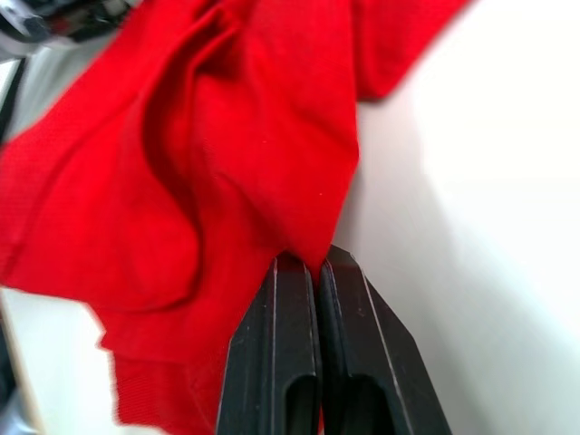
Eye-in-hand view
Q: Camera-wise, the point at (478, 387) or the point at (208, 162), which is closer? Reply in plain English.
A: Looking at the point at (478, 387) and the point at (208, 162), the camera sits closer to the point at (478, 387).
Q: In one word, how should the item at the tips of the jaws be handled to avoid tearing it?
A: Gently
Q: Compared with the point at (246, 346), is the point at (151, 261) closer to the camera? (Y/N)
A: N
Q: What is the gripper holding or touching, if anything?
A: Red fabric
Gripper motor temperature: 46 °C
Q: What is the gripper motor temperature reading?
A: The gripper motor temperature is 46 °C.
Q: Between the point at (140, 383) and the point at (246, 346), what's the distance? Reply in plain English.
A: The distance from the point at (140, 383) to the point at (246, 346) is 80 mm.
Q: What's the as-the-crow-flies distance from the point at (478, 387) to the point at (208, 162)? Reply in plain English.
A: Taking depth into account, the point at (478, 387) and the point at (208, 162) are 98 mm apart.
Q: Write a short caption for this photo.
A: A robot's black gripper meets a crumpled piece of bright red fabric above a white surface.
